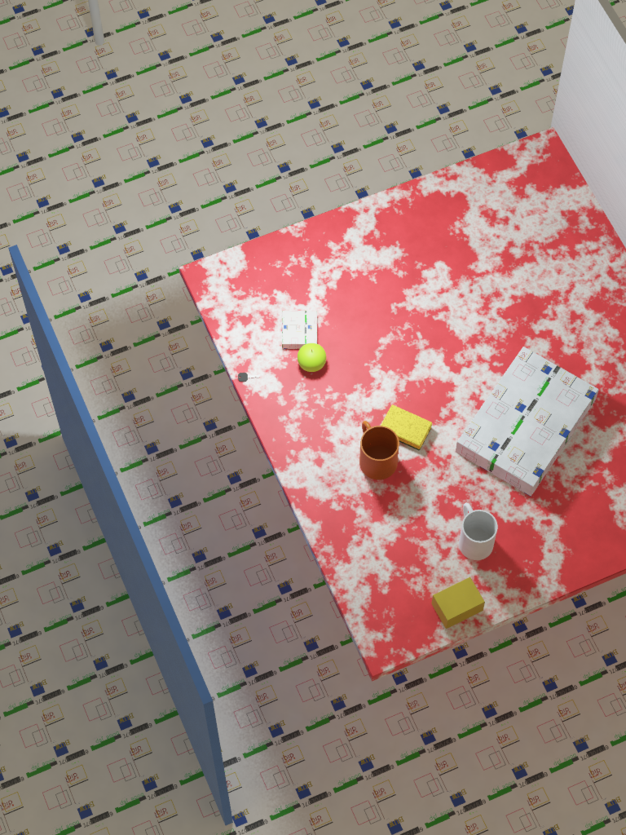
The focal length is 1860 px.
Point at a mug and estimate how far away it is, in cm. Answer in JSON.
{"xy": [378, 451], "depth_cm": 420.3}
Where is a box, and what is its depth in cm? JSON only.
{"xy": [458, 603], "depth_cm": 399.0}
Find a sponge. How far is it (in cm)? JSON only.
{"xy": [407, 426], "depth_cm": 420.4}
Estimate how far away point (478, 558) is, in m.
4.080
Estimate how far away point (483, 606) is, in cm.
401.3
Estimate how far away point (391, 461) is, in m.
4.112
